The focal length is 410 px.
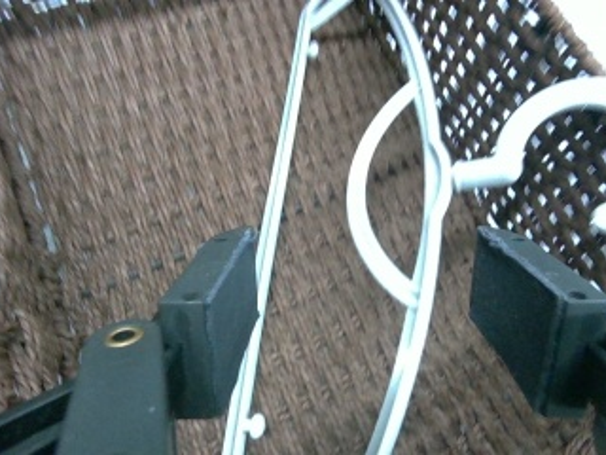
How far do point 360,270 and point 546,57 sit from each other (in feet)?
0.467

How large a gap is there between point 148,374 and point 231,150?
0.676ft

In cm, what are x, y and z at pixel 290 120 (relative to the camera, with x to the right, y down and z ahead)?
(-0.7, -6.9, 26.5)

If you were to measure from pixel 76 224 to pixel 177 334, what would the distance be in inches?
7.26

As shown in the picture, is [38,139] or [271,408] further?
[38,139]

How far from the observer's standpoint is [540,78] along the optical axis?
187 millimetres

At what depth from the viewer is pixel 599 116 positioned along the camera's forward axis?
0.169 metres

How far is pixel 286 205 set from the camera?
0.246 m

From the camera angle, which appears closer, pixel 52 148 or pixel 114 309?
pixel 114 309

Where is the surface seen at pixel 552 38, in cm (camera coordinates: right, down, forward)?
(11.1, -8.4, 17.4)

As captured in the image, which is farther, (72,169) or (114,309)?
(72,169)

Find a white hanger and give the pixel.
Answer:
[425, 236]

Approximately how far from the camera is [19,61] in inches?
9.94

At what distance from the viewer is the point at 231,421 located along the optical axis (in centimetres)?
20.5

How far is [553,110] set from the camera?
166 mm

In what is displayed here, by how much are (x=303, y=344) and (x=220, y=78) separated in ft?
0.573

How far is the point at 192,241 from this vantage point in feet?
0.755

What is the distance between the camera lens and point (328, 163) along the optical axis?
0.261 metres
